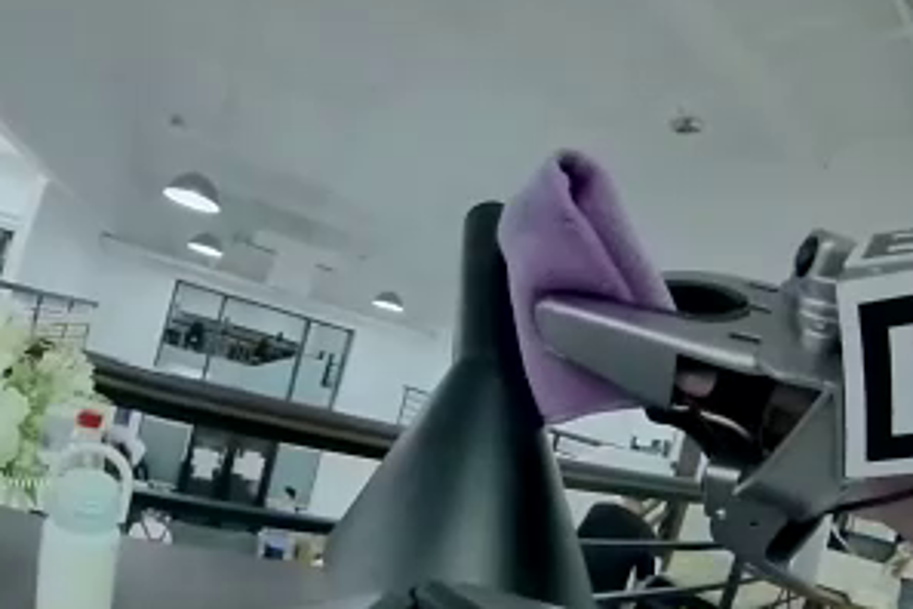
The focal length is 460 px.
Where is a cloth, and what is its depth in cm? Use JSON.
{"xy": [564, 232], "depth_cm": 18.6}
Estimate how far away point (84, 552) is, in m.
0.39
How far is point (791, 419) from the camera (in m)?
0.14
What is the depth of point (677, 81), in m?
2.71
